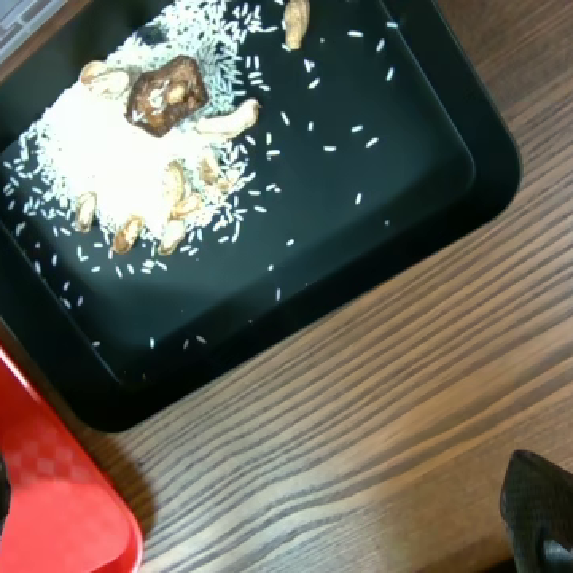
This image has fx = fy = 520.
How far left or right should I steer the arm to line up with the black tray at (x=435, y=177)? (in millimeters) Count left as positive.
-93
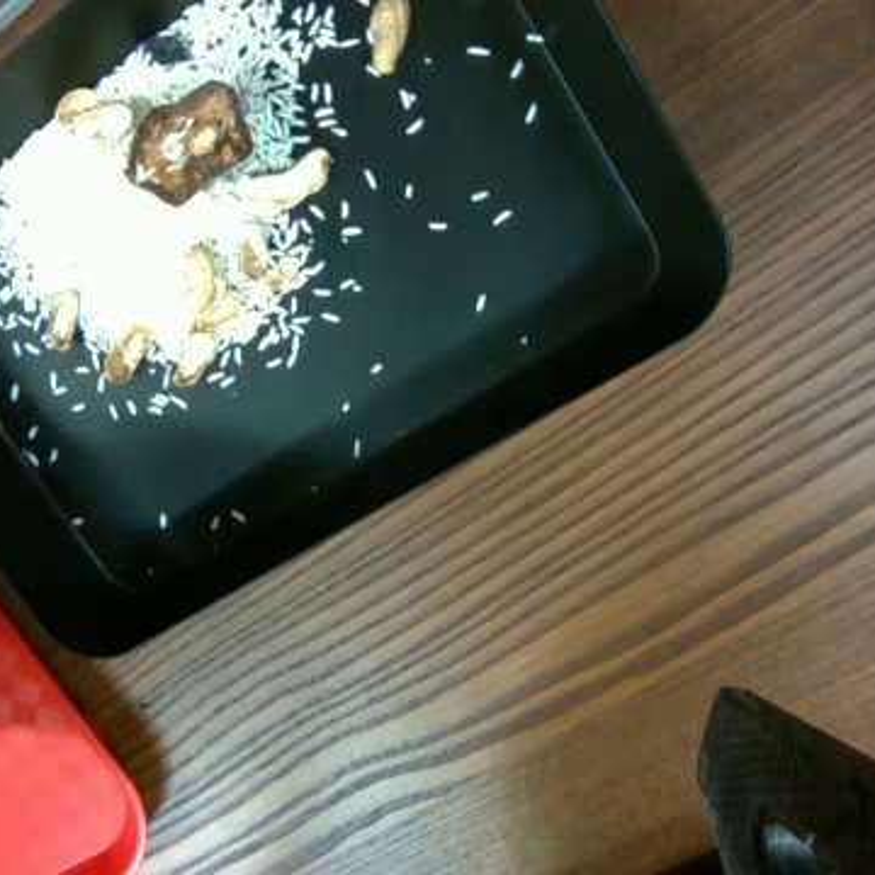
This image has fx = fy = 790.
How far left or right should I steer the arm to line up with the black tray at (x=599, y=271)? (in millimeters) Positive means left.
-93
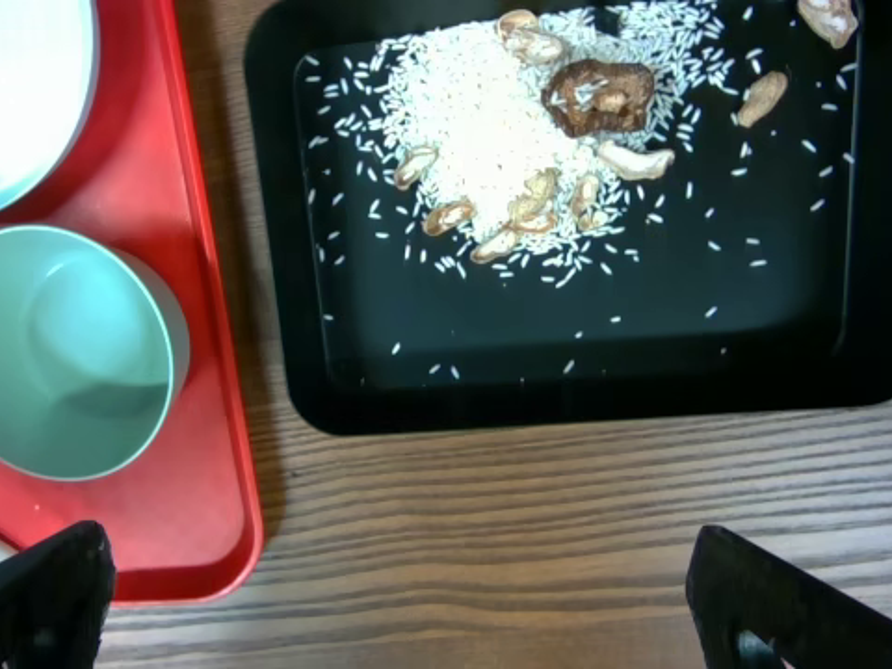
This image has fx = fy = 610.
How far left or right should I steer the arm to line up with the black tray at (x=816, y=341)? (in millimeters) Use signs: + is left.
-194
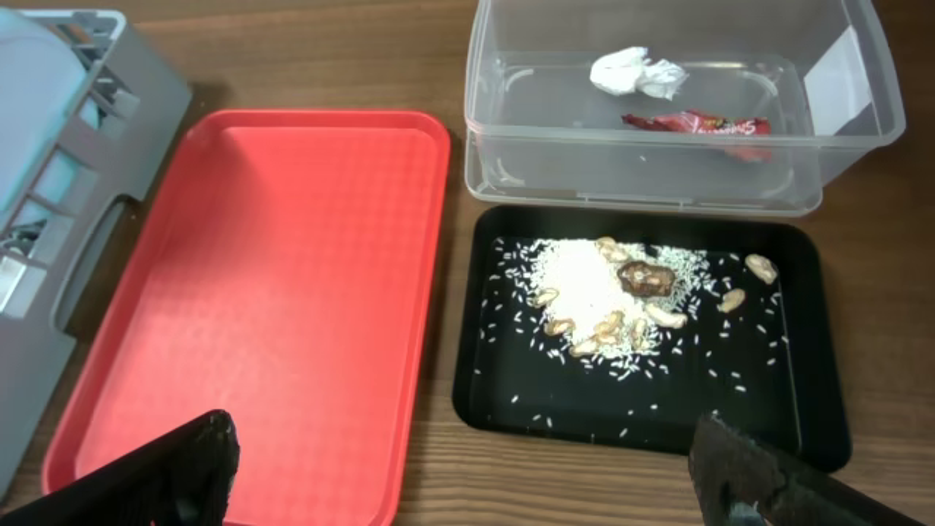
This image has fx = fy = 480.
How far left or right should I steer the arm to line up with the red foil wrapper at (x=690, y=122)? (in millimeters) Count left as positive.
-212
